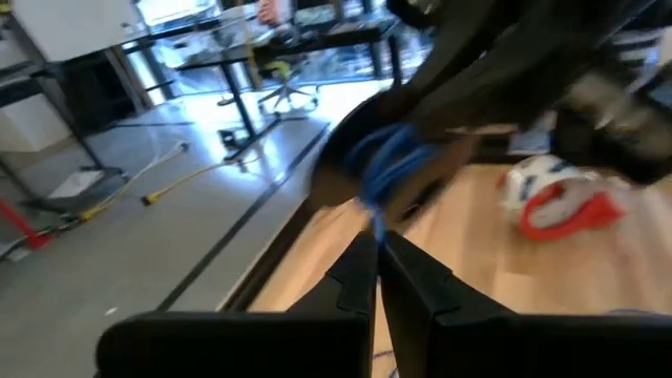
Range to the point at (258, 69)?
Maybe 312 centimetres.
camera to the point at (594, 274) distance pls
It's about 35 centimetres away.
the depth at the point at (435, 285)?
Somewhere near 7 centimetres.
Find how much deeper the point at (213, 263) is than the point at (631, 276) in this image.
Estimated 145 centimetres.
